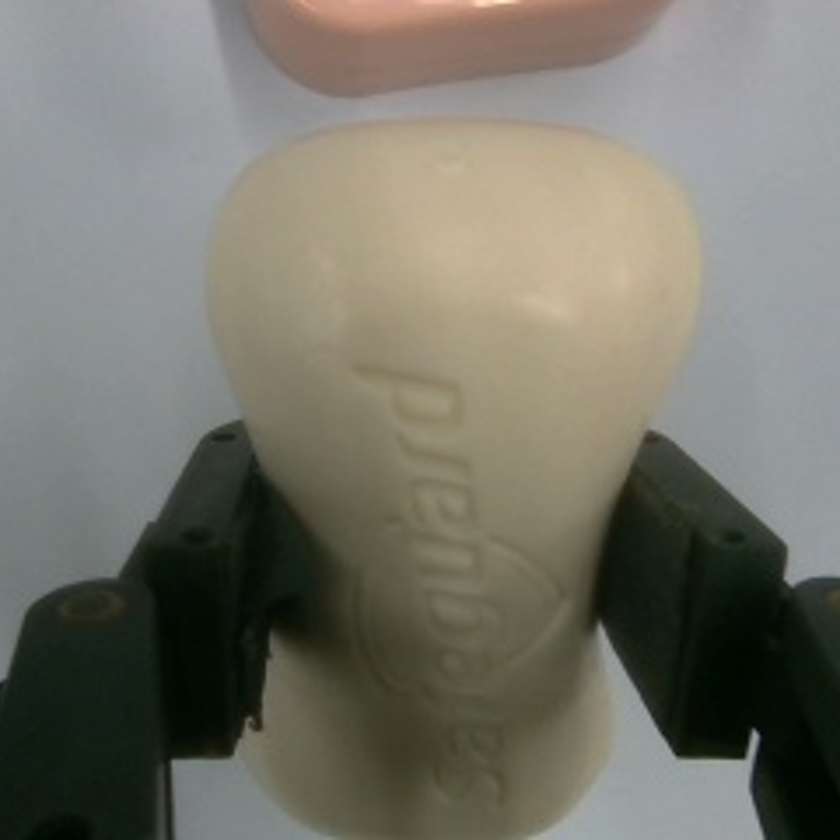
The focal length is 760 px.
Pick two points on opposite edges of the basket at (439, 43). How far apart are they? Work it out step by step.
True size ≈ 7.2 cm
Opposite edges: (264, 49), (624, 49)
Size in the image = 624 - 264 = 360 px
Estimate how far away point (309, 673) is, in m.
0.091
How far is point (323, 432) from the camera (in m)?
0.078
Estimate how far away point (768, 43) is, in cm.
15.9
